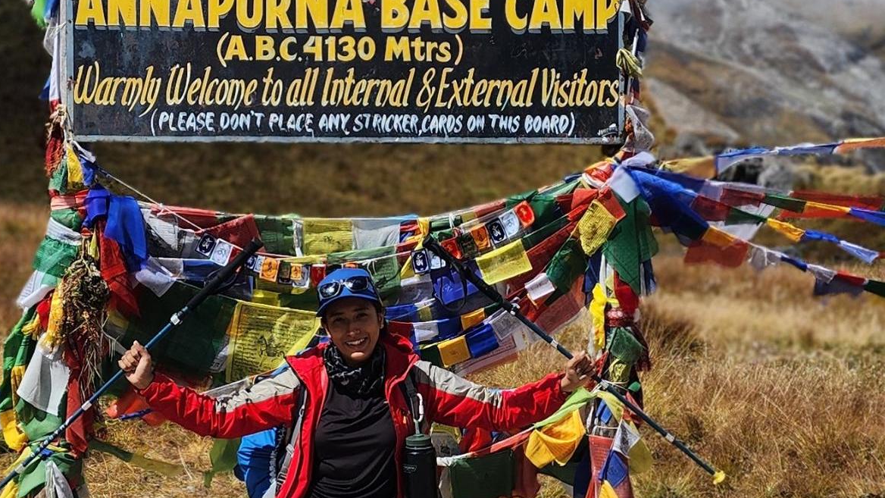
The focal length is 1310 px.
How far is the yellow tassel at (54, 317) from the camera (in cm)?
600.8
